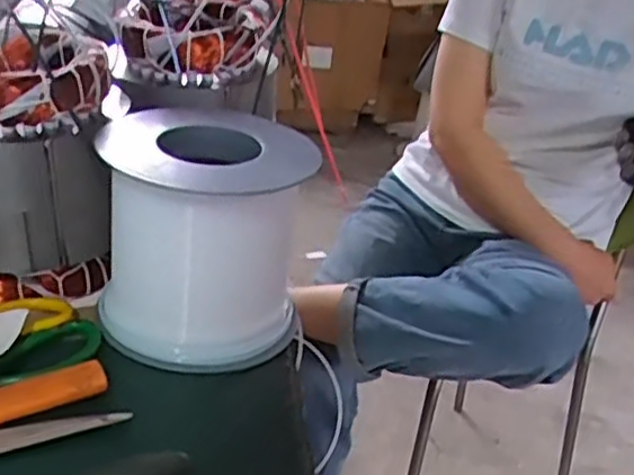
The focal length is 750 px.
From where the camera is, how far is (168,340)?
53.5cm

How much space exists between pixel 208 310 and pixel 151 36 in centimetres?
26.9

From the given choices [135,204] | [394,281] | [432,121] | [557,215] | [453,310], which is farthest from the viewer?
[432,121]

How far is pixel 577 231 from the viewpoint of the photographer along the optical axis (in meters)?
1.157

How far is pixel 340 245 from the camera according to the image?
4.021ft

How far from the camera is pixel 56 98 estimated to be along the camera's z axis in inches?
20.52

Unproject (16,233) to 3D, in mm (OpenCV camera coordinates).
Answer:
(-222, -3, 550)

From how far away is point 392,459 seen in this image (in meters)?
1.558

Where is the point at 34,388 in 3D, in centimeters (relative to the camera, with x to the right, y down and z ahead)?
(-17.8, 9.5, 46.9)

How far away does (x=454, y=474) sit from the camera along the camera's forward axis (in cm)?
159.5

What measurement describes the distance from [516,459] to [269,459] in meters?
1.331

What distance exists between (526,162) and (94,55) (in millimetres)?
778

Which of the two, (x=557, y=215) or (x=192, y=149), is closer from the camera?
(x=192, y=149)

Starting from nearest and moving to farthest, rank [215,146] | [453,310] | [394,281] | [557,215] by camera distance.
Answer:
[215,146]
[453,310]
[394,281]
[557,215]

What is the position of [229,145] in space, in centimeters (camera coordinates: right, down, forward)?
(-6.5, -6.8, 55.4)

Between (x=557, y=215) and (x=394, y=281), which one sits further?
(x=557, y=215)

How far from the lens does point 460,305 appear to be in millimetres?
848

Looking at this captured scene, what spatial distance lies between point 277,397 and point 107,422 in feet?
0.387

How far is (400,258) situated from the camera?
1233mm

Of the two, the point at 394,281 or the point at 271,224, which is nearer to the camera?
the point at 271,224

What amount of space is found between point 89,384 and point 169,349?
7.3 cm

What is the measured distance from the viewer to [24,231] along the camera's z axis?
0.548 metres

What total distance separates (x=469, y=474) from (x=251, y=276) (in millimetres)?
1245
